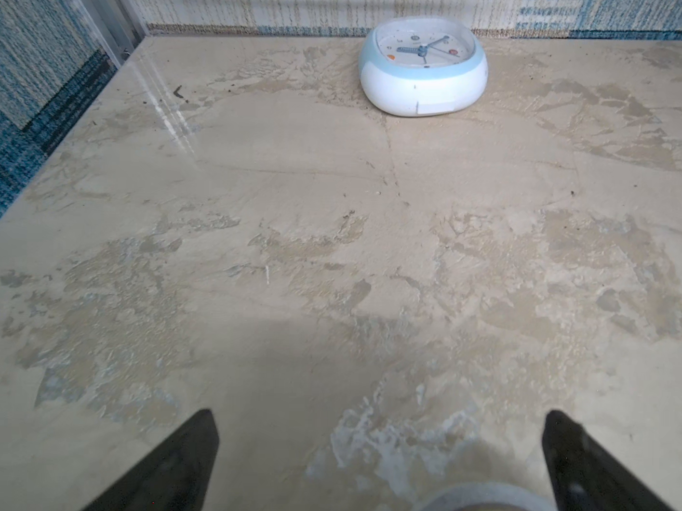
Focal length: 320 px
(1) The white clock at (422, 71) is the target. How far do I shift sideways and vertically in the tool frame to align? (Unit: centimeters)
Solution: The gripper should go 3.1 centimeters right and 8.8 centimeters up.
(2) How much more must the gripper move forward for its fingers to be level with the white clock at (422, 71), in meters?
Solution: 0.214 meters.
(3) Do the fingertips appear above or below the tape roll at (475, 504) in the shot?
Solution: The fingertips appear above the tape roll at (475, 504) in the shot.
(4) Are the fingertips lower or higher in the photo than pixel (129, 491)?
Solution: In the photo, the fingertips appear higher than pixel (129, 491).
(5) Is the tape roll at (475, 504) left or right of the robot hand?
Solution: Easy: right.
